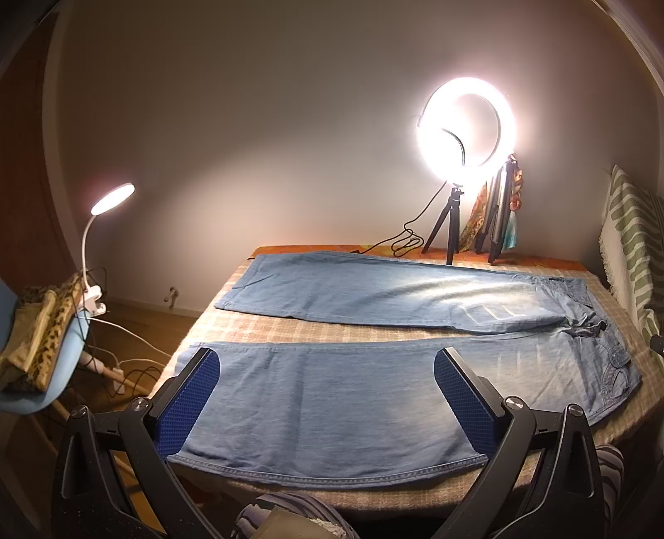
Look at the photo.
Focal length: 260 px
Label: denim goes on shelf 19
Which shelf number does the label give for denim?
The label gives shelf 19.
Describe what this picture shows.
A two-fingered gripper faces a pair of blue jeans spread out on a checked cloth, with a glowing ring light behind them and a small lamp to the left.
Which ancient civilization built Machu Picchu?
The Inca built Machu Picchu.
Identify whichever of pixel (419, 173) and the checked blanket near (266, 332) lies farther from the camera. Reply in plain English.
Pixel (419, 173) is the farther one.
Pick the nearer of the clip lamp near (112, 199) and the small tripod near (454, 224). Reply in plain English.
Looks like the clip lamp.
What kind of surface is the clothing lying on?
A flat surface covered with a checked cloth.
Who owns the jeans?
I can't tell from the photo who owns them.
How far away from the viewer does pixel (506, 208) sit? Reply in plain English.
I'd say 0.547 m.
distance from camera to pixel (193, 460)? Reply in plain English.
The camera is 0.229 m from pixel (193, 460).
